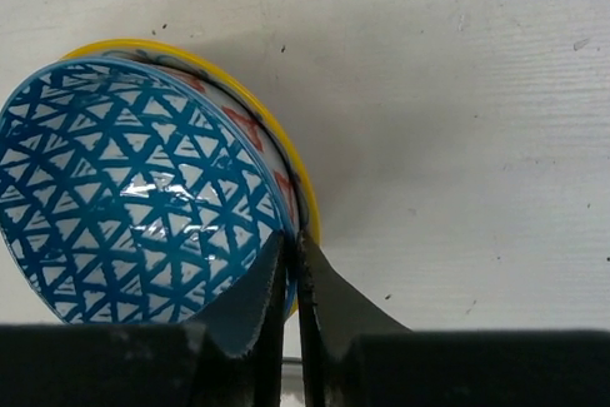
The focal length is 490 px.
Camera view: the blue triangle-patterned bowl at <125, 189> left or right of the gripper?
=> Left.
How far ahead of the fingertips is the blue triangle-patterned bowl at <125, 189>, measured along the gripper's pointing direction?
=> 4.4 centimetres.
